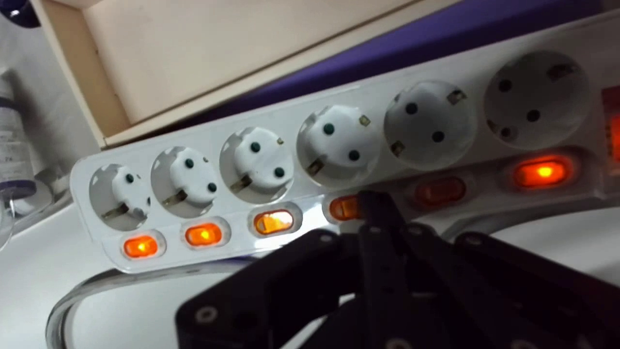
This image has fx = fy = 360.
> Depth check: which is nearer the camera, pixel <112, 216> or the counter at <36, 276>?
pixel <112, 216>
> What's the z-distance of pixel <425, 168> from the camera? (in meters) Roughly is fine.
0.16
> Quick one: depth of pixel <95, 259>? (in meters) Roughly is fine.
0.26
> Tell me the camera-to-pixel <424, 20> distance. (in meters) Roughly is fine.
0.18
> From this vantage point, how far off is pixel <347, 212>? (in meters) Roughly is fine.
0.18
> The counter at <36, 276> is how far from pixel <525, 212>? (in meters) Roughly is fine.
0.34
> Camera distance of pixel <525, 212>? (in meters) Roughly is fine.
0.16
